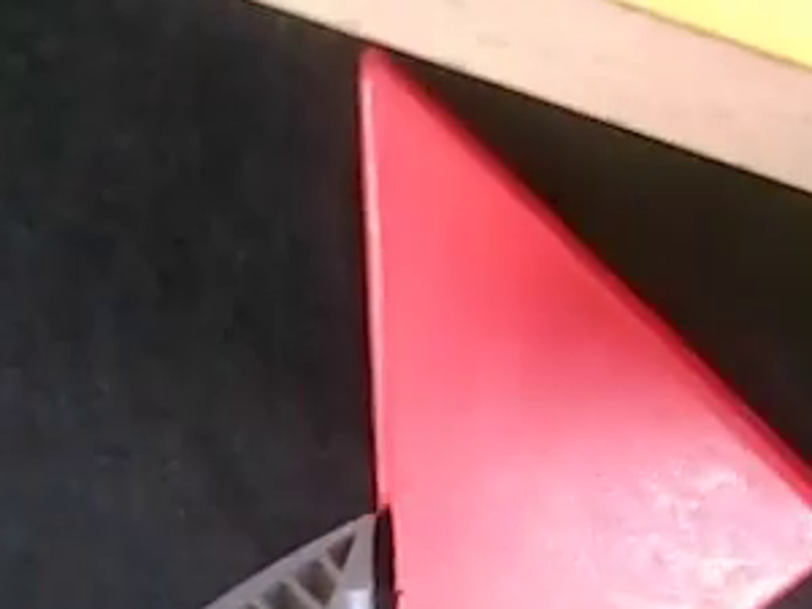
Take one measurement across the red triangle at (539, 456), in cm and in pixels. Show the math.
Real size: about 4.1 cm
Endpoints: (373, 465), (787, 445)
Size in pixels = sqrt((787 - 373)^2 + (465 - 445)^2) = 414 px
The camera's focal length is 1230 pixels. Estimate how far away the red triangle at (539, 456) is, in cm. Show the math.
Depth = focal length * real size / size in pixels = 1230 * 4.1 / 414 = 12.2 cm
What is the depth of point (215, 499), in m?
0.134
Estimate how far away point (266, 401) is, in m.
0.129
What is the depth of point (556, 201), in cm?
11.9
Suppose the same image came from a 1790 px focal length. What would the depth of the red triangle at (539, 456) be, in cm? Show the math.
Depth = focal length * real size / size in pixels = 1790 * 4.1 / 414 = 17.7 cm
